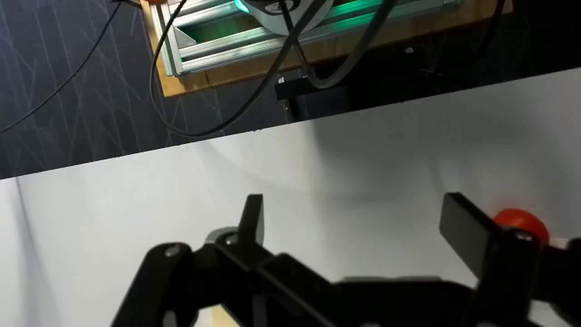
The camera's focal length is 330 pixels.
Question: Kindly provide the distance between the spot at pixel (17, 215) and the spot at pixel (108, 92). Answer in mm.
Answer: 934 millimetres

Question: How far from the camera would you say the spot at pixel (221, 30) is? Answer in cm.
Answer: 57.4 centimetres

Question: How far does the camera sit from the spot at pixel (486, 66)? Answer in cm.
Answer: 108.2 centimetres

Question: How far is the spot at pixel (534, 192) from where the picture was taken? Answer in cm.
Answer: 40.5 centimetres

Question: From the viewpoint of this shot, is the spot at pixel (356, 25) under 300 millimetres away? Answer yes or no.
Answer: No

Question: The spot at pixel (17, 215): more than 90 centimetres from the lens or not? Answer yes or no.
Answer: No

